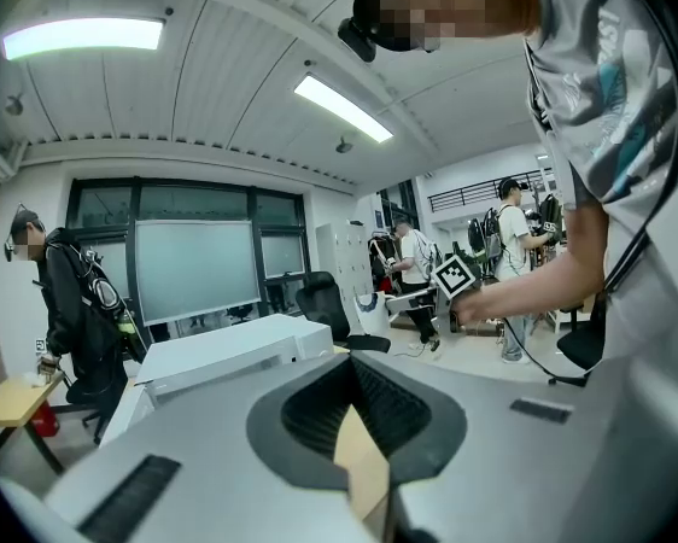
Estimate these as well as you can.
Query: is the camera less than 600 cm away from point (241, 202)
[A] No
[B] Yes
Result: [B] Yes
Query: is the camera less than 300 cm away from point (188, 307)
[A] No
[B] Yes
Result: [B] Yes
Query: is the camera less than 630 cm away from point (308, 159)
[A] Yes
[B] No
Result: [A] Yes
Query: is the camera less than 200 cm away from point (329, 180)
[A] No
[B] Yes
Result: [A] No
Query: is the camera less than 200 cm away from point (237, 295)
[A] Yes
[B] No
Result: [B] No
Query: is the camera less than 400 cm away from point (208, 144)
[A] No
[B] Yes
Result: [B] Yes
